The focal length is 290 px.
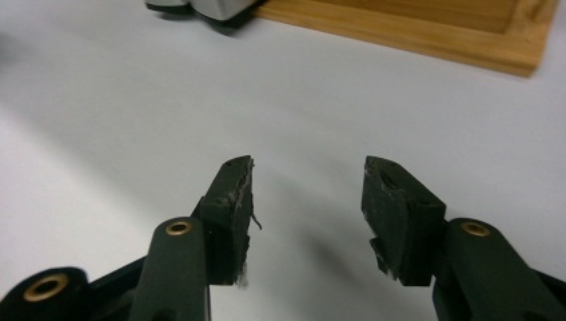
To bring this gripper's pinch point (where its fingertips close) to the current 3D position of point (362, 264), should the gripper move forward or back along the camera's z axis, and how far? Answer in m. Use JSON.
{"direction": "forward", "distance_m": 0.019}

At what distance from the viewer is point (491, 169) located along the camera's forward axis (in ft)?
0.467

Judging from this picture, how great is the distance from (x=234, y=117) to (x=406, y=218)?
141 millimetres

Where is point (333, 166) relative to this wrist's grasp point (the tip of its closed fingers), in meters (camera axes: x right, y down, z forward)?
(0.019, -0.003, 0.046)

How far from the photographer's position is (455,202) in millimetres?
137

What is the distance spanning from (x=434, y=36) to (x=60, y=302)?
21.1 centimetres

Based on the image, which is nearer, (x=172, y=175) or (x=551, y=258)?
(x=551, y=258)

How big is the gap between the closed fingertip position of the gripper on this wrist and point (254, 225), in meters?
0.051

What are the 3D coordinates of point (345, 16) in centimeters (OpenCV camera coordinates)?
(4.4, -10.1, 20.3)

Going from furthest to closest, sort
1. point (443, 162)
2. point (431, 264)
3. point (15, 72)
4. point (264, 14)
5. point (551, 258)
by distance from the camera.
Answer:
1. point (15, 72)
2. point (264, 14)
3. point (443, 162)
4. point (551, 258)
5. point (431, 264)

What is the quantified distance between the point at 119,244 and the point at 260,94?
12.3cm

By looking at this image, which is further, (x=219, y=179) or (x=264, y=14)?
(x=264, y=14)

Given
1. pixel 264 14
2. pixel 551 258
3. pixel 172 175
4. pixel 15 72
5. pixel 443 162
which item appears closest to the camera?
pixel 551 258

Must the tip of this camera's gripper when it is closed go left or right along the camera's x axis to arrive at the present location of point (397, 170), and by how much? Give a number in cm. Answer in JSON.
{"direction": "right", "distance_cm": 2.5}

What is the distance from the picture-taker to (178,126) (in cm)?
19.4

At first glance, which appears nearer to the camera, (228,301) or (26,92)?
(228,301)

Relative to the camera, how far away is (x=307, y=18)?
0.702 ft

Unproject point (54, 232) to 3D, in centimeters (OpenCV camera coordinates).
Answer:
(-13.4, 4.2, 16.8)

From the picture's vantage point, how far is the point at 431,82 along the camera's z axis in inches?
6.88

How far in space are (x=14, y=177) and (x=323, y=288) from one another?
0.219m

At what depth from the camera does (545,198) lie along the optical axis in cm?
13.1

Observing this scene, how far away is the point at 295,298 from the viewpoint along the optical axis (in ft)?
0.422

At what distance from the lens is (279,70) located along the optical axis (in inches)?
8.00

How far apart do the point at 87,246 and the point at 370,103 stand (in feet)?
0.596

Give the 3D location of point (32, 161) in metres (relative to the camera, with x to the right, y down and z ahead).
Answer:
(-0.176, 0.001, 0.203)

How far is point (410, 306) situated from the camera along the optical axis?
11.9 cm

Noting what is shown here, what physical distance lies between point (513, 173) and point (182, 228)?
0.503 feet
